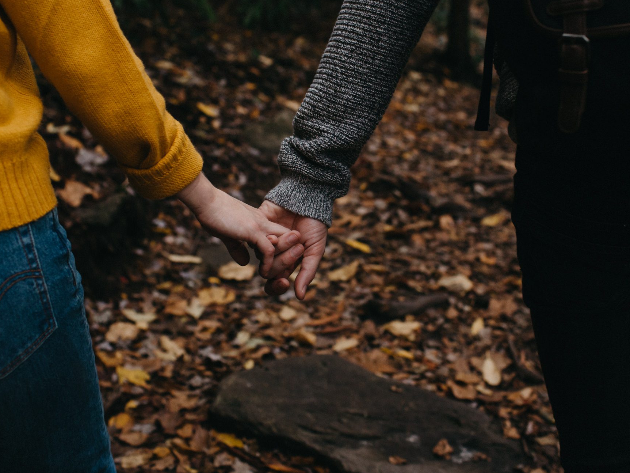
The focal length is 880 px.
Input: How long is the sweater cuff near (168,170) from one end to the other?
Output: 3.5 inches
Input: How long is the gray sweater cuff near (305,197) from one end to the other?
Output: 3.7 inches
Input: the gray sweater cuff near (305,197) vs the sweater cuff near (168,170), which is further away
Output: the gray sweater cuff
